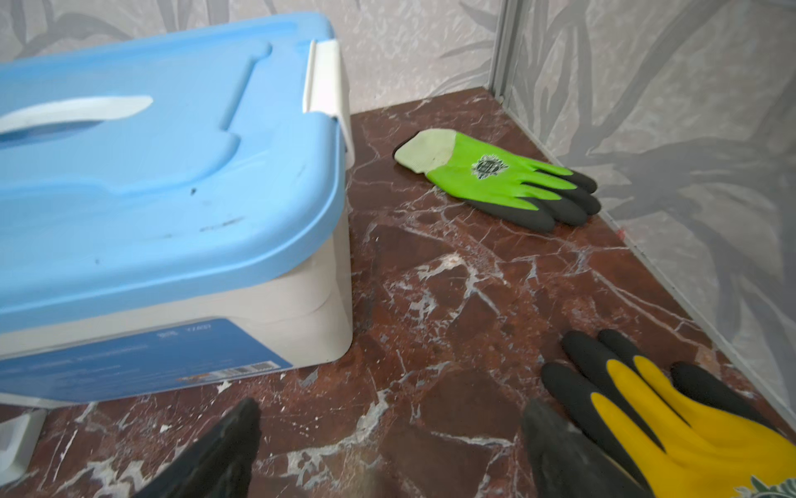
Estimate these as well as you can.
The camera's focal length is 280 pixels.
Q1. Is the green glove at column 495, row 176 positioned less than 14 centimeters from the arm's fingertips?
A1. no

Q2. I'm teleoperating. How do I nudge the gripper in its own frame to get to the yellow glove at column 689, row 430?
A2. 18.4 centimeters to the right, 7.9 centimeters down, 4.2 centimeters forward

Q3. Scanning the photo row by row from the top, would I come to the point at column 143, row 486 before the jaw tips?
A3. no

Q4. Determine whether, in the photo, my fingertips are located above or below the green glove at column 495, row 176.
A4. below

